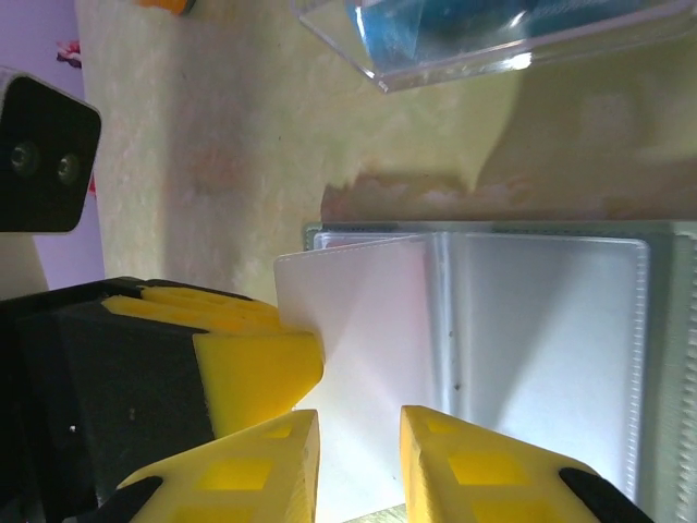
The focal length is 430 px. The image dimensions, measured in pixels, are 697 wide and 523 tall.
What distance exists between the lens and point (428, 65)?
0.484 ft

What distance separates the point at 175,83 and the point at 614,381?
339 millimetres

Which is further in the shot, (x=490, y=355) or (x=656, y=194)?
(x=490, y=355)

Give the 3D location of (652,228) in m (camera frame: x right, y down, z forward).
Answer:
(0.078, -0.009, 0.109)

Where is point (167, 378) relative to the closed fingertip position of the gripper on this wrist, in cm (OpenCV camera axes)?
(-4.6, -0.8, 0.9)

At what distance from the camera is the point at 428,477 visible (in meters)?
0.063

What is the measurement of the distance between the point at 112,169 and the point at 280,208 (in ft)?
1.107

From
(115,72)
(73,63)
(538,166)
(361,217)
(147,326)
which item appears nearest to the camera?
(147,326)

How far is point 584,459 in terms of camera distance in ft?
0.403

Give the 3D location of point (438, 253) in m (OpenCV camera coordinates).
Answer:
(0.031, -0.003, 0.153)

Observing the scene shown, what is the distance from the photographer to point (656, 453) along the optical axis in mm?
110

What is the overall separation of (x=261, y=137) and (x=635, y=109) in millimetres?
186

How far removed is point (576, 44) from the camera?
117 mm

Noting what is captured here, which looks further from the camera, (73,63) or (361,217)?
(73,63)

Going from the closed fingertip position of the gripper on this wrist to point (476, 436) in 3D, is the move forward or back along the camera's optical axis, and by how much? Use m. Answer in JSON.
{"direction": "back", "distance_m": 0.019}

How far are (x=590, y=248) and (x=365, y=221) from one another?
0.316 ft

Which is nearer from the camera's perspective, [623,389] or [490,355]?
[623,389]

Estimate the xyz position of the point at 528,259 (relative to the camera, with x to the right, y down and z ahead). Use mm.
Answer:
(54, -1, 128)

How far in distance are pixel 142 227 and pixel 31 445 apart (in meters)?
0.351

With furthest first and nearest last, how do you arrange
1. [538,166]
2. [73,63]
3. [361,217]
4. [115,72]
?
[73,63]
[115,72]
[361,217]
[538,166]

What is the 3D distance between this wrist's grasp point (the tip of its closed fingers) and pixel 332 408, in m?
0.045

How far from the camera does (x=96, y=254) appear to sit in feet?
2.000

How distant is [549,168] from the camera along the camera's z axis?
0.129 m

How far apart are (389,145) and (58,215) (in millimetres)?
121

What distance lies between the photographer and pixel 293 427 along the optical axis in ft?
0.264

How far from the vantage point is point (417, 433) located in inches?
3.01

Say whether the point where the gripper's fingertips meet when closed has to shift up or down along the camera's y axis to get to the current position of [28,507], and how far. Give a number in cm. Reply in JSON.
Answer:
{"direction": "down", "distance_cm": 2.6}
